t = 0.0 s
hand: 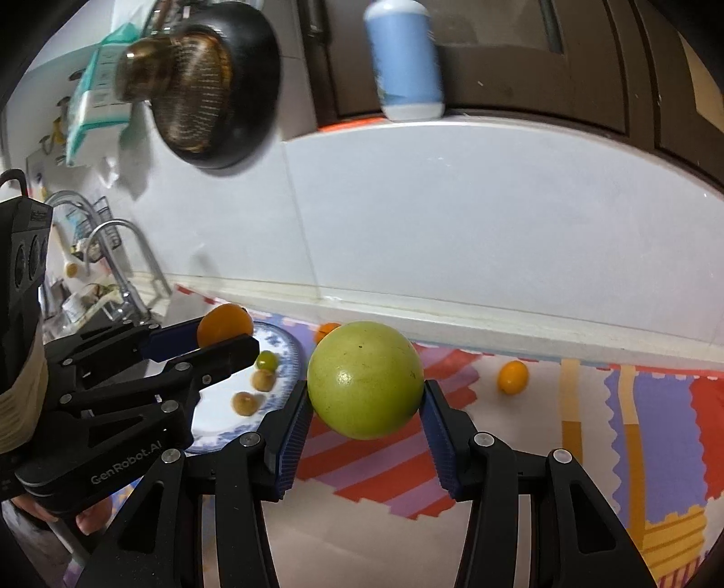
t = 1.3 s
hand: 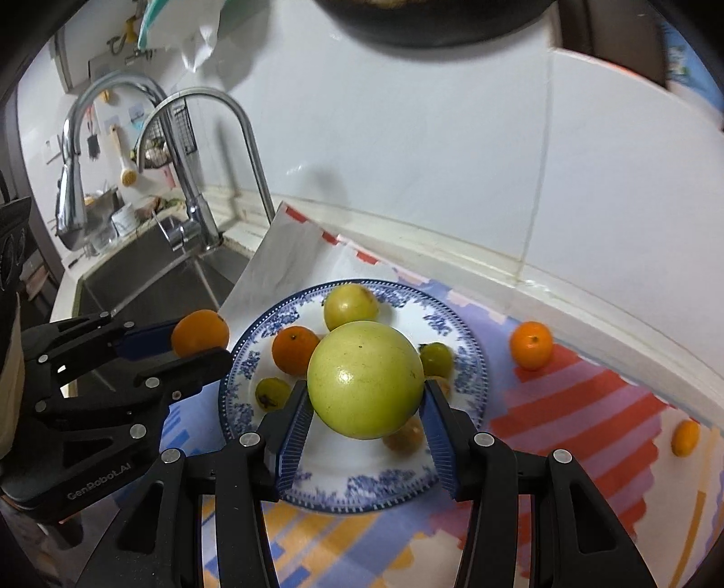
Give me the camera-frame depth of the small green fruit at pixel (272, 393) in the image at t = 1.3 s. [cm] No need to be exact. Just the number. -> 19
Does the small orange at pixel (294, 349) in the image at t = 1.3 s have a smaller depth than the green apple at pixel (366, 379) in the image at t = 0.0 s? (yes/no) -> no
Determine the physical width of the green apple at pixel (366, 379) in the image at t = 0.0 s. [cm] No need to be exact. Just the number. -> 5
